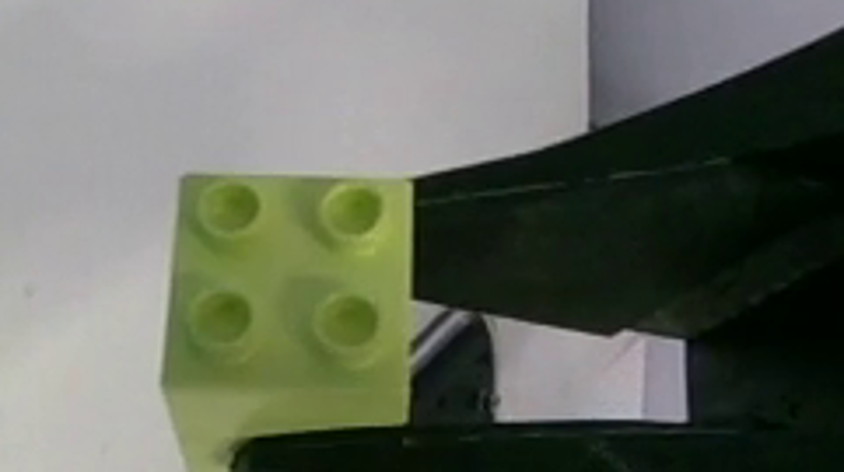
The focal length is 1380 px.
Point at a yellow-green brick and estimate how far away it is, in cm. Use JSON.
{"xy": [288, 281], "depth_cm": 17.9}
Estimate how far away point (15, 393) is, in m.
0.422
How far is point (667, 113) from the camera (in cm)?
18.9
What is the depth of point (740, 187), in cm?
18.4
